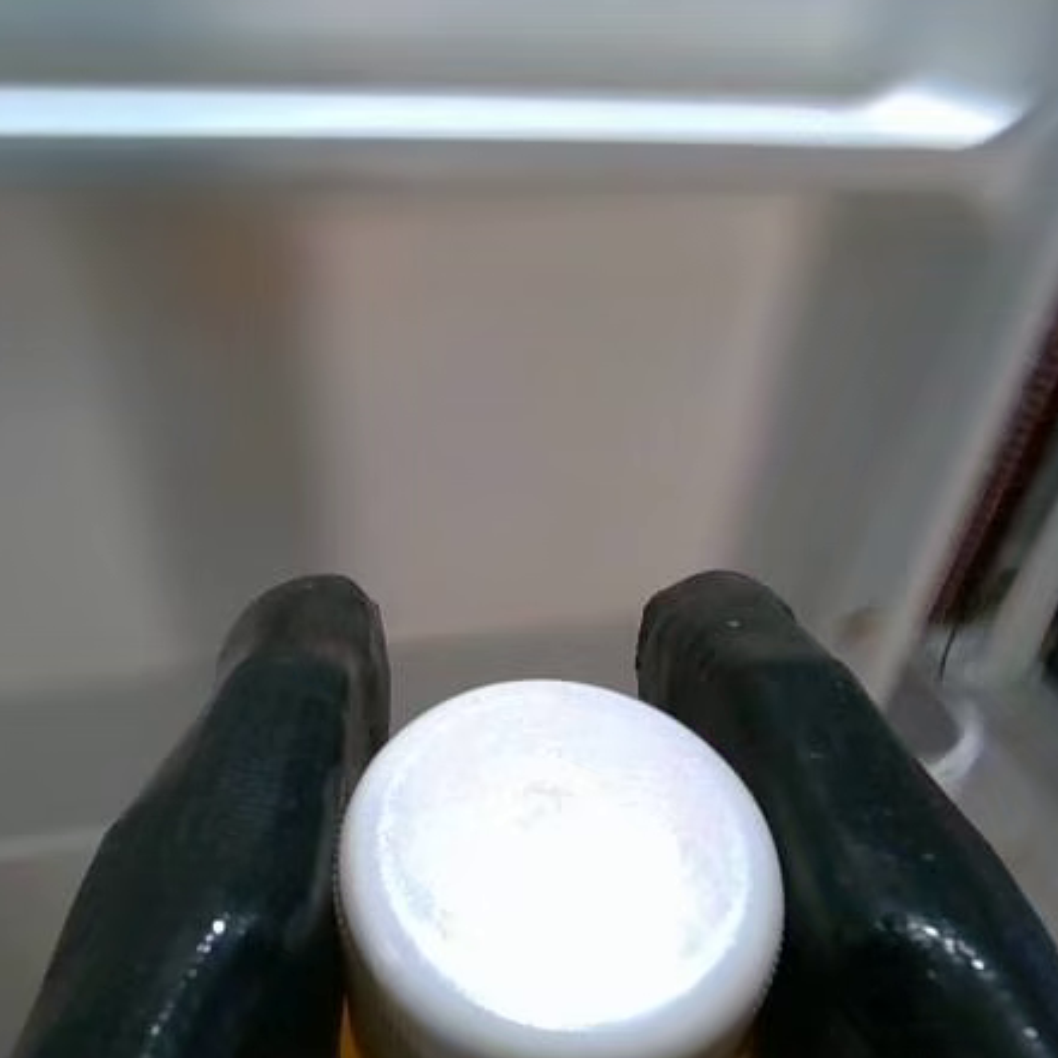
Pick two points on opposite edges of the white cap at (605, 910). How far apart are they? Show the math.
Real size ≈ 2.7 cm
Edge pixels: (341, 910), (783, 910)
Size in pixels = 783 - 341 = 442 px
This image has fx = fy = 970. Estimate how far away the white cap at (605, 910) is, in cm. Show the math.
Distance = focal length × real size / size in pixels = 970 × 2.7 / 442 = 5.9 cm
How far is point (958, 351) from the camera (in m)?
0.268
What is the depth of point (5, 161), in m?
0.183
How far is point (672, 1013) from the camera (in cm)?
5.5
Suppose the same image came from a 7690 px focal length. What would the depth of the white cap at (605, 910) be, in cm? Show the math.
Distance = focal length × real size / size in pixels = 7690 × 2.7 / 442 = 47.0 cm
